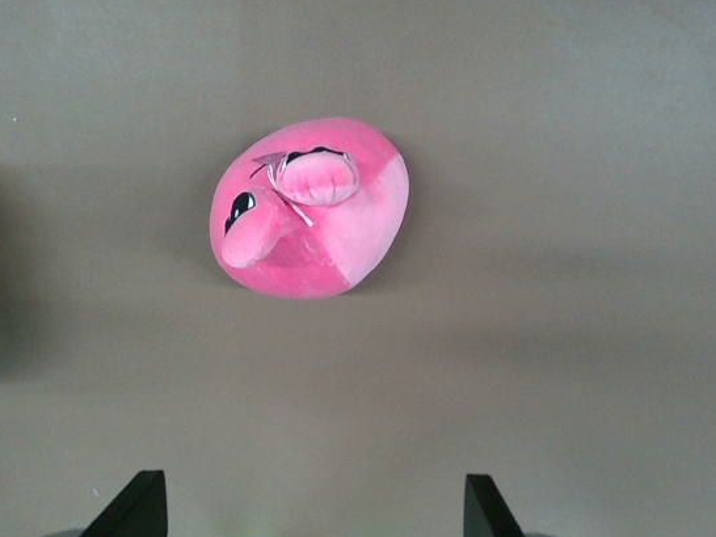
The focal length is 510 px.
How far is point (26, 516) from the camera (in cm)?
65.8
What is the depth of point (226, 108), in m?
0.492
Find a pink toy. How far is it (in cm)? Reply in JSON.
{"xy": [308, 204], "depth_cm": 37.3}
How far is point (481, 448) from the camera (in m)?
0.629
